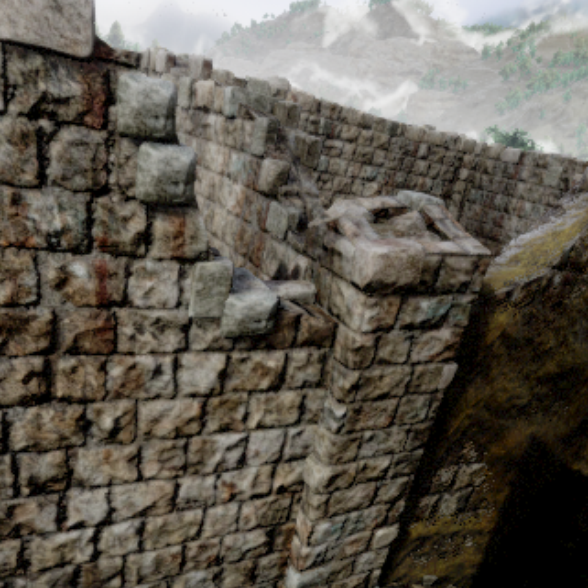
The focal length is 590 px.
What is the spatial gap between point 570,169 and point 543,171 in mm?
831

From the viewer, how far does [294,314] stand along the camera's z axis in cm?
525

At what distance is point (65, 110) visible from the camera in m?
4.08

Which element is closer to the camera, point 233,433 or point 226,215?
point 233,433

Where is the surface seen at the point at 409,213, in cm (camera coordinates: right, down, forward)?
(114, -74, 601)

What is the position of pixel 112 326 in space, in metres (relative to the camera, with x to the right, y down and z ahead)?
(-1.40, 0.28, 4.60)

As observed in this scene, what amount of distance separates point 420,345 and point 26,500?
3761 millimetres

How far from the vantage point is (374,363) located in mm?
5448

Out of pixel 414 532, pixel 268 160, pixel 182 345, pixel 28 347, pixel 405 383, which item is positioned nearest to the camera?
pixel 28 347

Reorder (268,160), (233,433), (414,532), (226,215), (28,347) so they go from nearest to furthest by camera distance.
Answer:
(28,347) < (233,433) < (414,532) < (268,160) < (226,215)

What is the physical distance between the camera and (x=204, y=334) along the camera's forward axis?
16.2 ft

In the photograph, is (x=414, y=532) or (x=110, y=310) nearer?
(x=110, y=310)

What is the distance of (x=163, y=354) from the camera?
4844 mm

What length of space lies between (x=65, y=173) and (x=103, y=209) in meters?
0.32

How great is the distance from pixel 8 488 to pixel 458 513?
18.3ft

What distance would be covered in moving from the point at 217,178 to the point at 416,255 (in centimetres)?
504

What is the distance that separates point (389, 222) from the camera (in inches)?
236

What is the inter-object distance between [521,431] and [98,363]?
532 cm

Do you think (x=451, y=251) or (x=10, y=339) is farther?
(x=451, y=251)

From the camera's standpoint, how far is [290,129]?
842 centimetres

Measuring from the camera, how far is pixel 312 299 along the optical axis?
585 cm

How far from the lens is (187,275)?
15.5 feet

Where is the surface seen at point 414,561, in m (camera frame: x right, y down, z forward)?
(1.65, 3.64, 7.41)
